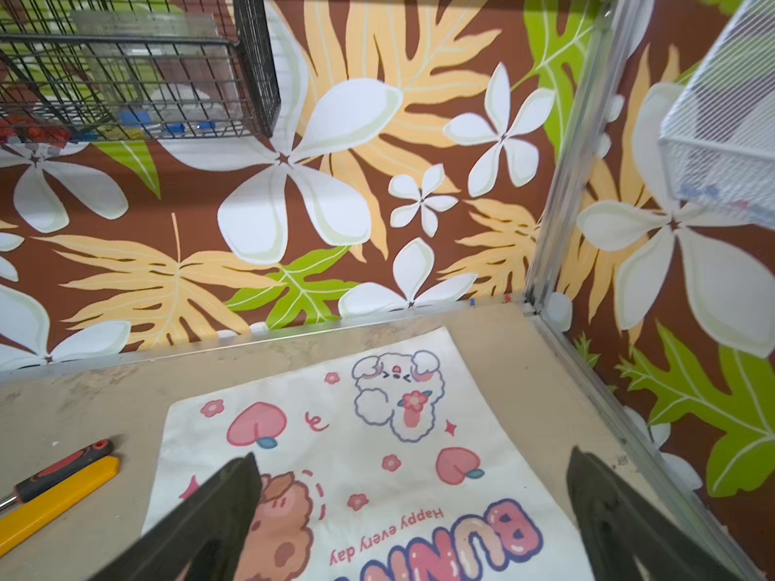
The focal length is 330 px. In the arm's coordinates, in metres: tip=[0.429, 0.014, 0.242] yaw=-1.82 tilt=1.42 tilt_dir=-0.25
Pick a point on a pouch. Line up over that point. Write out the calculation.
Pouch: pixel (374, 442)
Going straight down, the gripper lands: below the picture
Gap right in the picture ≈ -0.037 m
Gap up in the picture ≈ 0.147 m
Picture right, in the arm's axes = (cos(yaw), sin(yaw)) = (cos(-1.82), sin(-1.82)) = (-0.247, -0.969)
Picture up, in the arm's axes = (-sin(yaw), cos(yaw)) = (0.969, -0.247)
Move = gap right × picture right + gap up × picture up = -0.037 × (-0.247, -0.969) + 0.147 × (0.969, -0.247) = (0.152, 0.000) m
Goal = tip + move = (0.429, 0.014) + (0.152, 0.000) = (0.581, 0.014) m
Length of the move = √(0.152² + 0.000²) = 0.152 m
Lined up before the move (within 0.02 m)? 0.152 ≥ 0.02, so no
